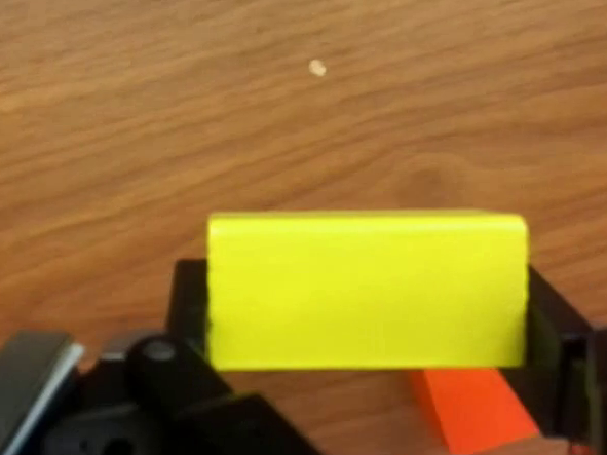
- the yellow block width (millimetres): 30
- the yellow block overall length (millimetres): 61
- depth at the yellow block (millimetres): 141
